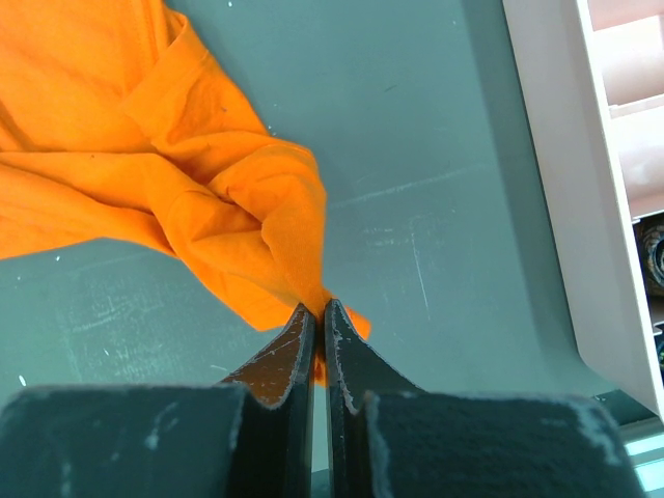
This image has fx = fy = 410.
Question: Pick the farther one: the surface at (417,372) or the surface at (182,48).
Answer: The surface at (417,372), it's more distant.

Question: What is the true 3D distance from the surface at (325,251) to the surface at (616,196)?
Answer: ~17 centimeters

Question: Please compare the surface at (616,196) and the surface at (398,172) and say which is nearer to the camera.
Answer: The surface at (616,196) sits closer.

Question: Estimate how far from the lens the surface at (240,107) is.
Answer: 26 centimeters, roughly.

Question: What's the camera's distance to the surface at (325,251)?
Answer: About 28 centimeters from the camera.

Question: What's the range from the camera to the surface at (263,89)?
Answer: 27 centimeters.

